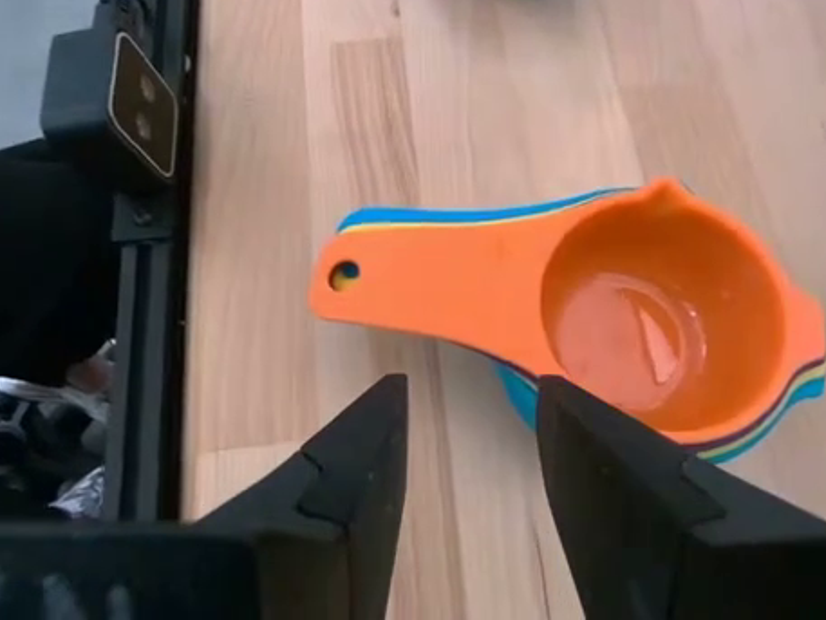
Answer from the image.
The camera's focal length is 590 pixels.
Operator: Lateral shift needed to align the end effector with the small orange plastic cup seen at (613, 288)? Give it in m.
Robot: Right by 0.056 meters.
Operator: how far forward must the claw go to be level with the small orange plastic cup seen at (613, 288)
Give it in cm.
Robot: About 8.8 centimeters.
